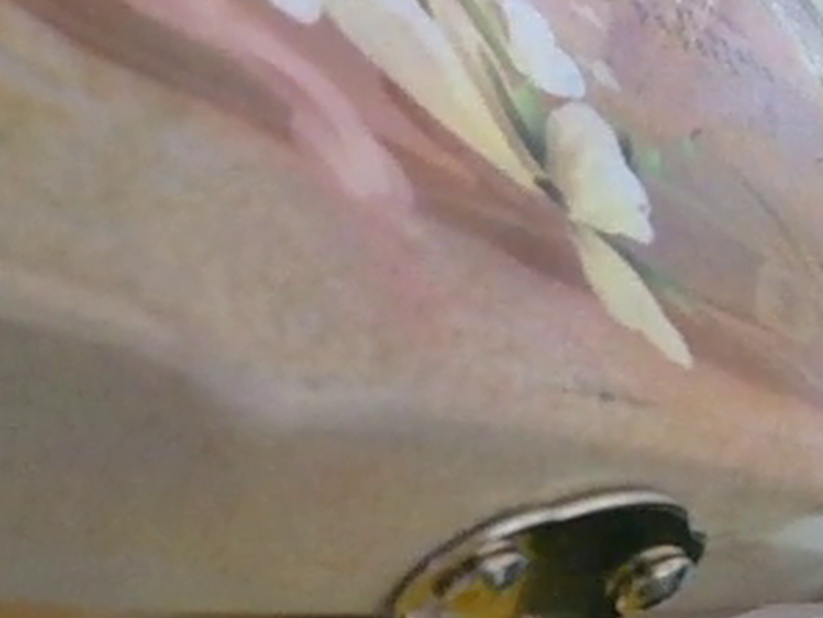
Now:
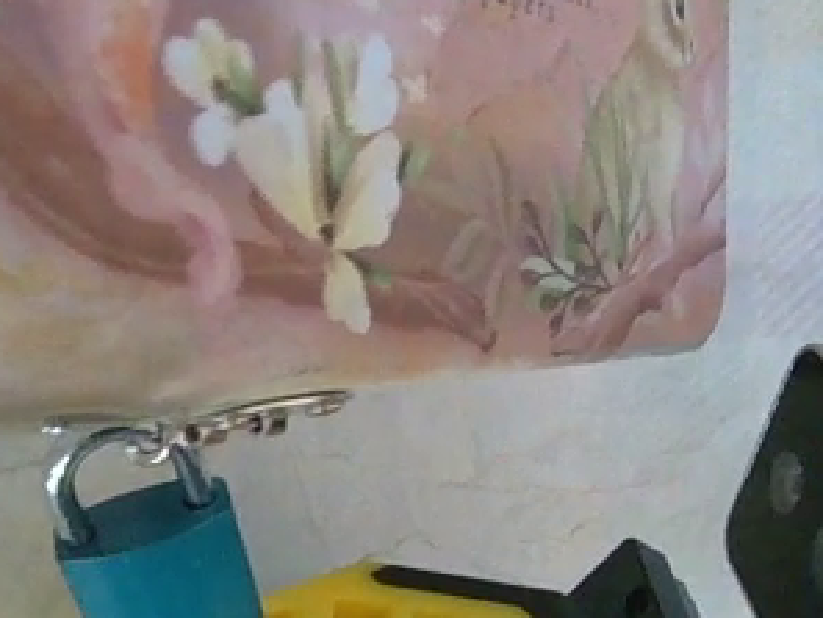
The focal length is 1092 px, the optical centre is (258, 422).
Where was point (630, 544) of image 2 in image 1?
moved
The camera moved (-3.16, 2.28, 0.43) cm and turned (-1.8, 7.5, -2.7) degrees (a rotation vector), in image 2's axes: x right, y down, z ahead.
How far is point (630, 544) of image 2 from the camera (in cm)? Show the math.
Match in image 1: it moved, so can't triangulate
Depth ≈ 21.5 cm
